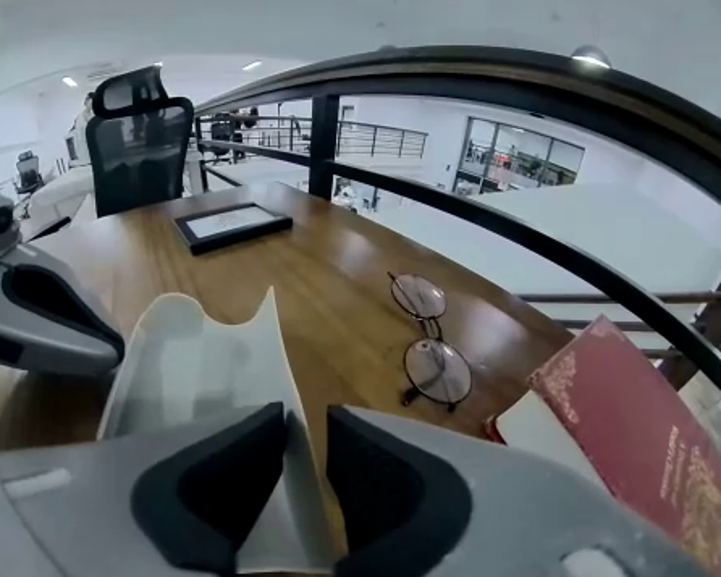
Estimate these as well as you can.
Straight-line distance, the spot at (220, 249) to the case at (193, 366): 18 centimetres.
Measured from the camera, the case at (193, 366) is 13 centimetres away.
Of the spot at (330, 181) and the spot at (233, 282), the camera is closer to the spot at (233, 282).
The estimated distance from the spot at (330, 181) to the spot at (290, 70) is 31 centimetres.
Out of the spot at (118, 395) and the spot at (220, 249), the one further from the camera is the spot at (220, 249).
The real-world distance between the spot at (319, 185) and the spot at (118, 395) is approximately 58 centimetres.
